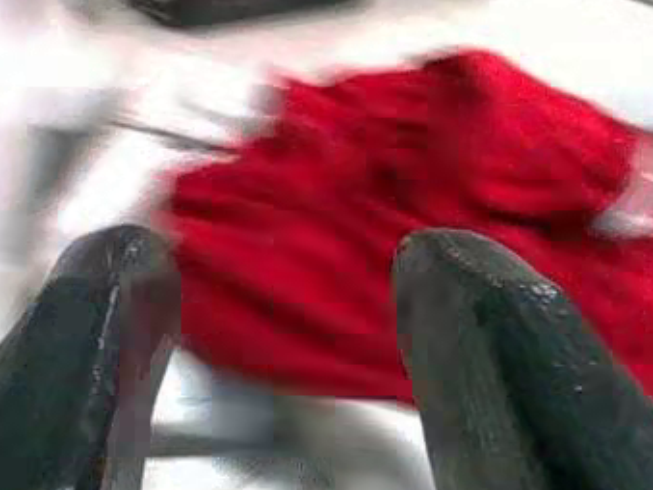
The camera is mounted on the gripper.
> Range to pixel (363, 205)? Tell me briefly.
Measured from the camera, pixel (363, 205) is 347 millimetres away.
> please estimate depth for pixel (349, 419)
Tell me briefly.
In camera coordinates, pixel (349, 419) has a depth of 285 millimetres.
> So how far is pixel (351, 164) from pixel (214, 134)? Tell me briefly.
Pixel (351, 164) and pixel (214, 134) sit about 136 millimetres from each other.
> Which of pixel (401, 132) or pixel (37, 406) is the shorter distance from the camera? Tell me briefly.
Of the two, pixel (401, 132) and pixel (37, 406), the one nearest the camera is pixel (37, 406).
> Find the real distance, not the image one, between pixel (363, 205) and pixel (37, 406). Tell me briefly.
Pixel (363, 205) and pixel (37, 406) sit about 290 millimetres from each other.
